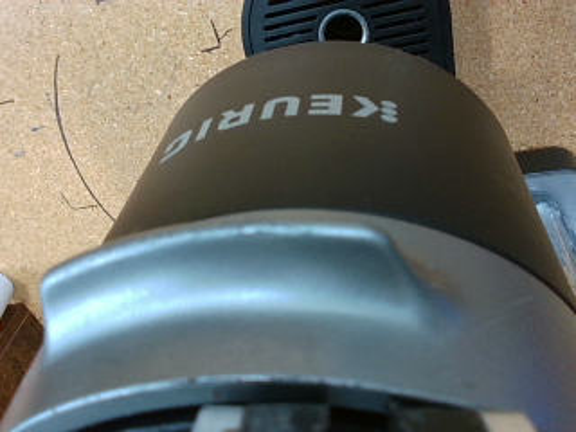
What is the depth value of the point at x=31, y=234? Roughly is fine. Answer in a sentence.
In camera coordinates, the point at x=31, y=234 has a depth of 48cm.

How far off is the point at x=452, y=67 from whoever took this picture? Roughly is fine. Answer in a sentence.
The distance between the camera and the point at x=452, y=67 comes out to 32cm.

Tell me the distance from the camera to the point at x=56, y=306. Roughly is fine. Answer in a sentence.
The point at x=56, y=306 appears at a camera distance of 8cm.

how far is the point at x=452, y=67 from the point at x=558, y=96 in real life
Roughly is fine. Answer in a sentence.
distance from the point at x=558, y=96 to the point at x=452, y=67 is roughly 9cm

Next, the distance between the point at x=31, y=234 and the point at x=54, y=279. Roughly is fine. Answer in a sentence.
The distance from the point at x=31, y=234 to the point at x=54, y=279 is 44cm.

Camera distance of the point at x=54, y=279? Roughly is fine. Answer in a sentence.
The distance between the camera and the point at x=54, y=279 comes out to 8cm.

